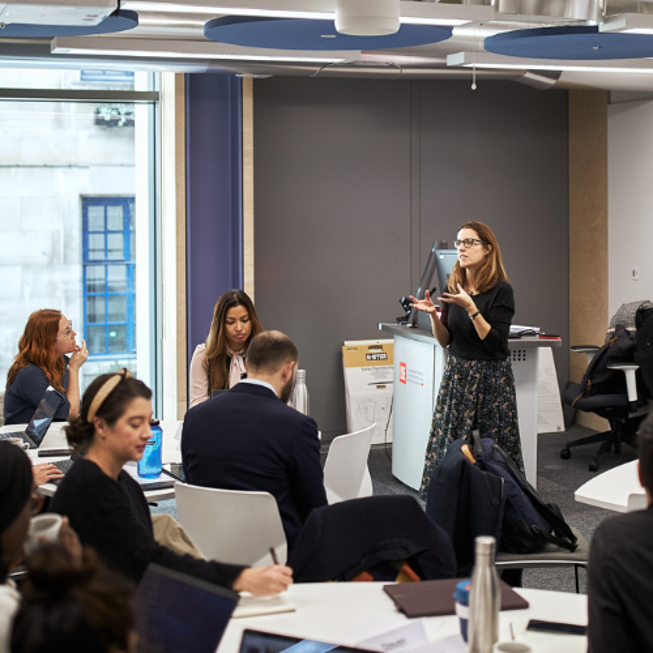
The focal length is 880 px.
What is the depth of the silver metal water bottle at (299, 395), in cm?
431.6
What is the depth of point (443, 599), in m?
2.08
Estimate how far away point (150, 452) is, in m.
3.39
